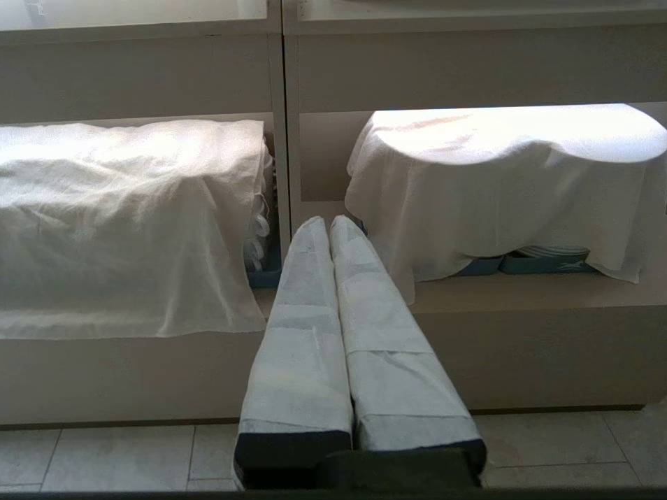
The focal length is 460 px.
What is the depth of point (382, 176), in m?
0.806
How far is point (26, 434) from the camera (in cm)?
109.5
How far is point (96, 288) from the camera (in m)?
0.833
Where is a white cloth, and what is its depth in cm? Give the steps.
Location: (482, 182)
Endpoints: (348, 208), (666, 198)
Size in the image = √((666 - 348)² + (208 - 198)²) = 318 px
Real size ≈ 54.1 cm
Depth = focal length · real size / size in the image = 460 · 54.1 / 318 = 78.3 cm
